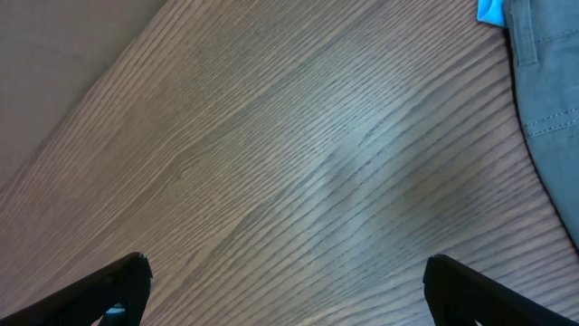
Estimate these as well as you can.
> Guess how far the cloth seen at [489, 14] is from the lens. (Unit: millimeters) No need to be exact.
Roughly 226 millimetres.
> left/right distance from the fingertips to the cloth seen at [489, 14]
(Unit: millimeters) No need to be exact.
Right 157 millimetres.
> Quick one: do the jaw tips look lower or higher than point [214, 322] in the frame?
Higher.
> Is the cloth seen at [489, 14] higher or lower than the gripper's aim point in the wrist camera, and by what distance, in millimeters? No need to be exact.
Up 81 millimetres.
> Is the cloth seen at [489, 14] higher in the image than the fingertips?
Yes.
